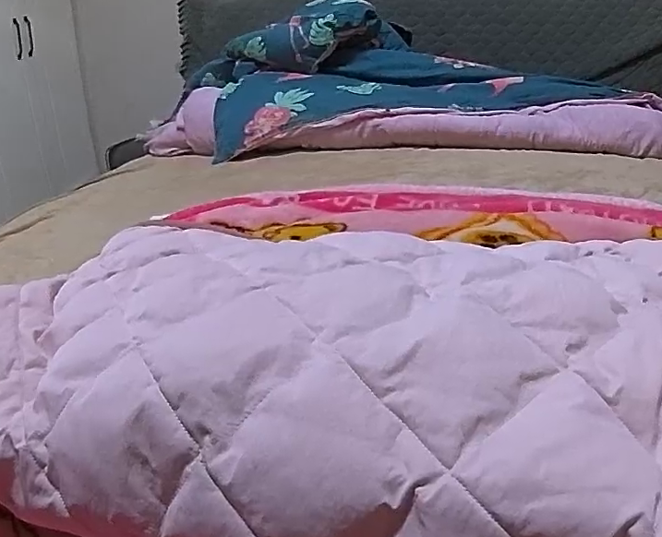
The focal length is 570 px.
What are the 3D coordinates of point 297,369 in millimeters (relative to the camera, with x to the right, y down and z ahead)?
(-13, 40, 223)

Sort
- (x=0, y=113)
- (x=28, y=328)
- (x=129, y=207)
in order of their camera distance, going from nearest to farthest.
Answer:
(x=28, y=328) → (x=129, y=207) → (x=0, y=113)

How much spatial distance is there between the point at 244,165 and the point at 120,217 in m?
0.407

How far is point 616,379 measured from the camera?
8.07 inches

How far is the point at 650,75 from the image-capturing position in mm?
1775

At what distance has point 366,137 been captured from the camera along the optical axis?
139.4 centimetres

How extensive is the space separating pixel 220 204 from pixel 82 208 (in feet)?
1.831

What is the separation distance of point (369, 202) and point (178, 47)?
7.152ft

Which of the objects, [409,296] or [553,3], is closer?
[409,296]

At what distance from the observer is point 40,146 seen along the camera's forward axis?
2554 mm

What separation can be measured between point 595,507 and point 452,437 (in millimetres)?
55

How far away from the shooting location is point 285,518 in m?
0.185

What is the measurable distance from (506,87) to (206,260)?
50.27 inches

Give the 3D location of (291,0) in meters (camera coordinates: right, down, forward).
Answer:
(-0.183, -1.123, 2.163)

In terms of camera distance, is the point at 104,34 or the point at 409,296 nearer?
the point at 409,296

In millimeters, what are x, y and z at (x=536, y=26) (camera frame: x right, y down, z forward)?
(723, -947, 1894)

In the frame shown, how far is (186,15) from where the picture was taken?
7.623 ft

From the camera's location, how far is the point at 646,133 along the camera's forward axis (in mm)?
1203

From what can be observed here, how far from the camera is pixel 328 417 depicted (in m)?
0.202

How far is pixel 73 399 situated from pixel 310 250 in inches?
6.46

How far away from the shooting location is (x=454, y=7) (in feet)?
6.520

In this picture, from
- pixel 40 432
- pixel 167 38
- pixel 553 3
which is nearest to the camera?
pixel 40 432

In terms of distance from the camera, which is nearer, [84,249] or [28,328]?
[28,328]
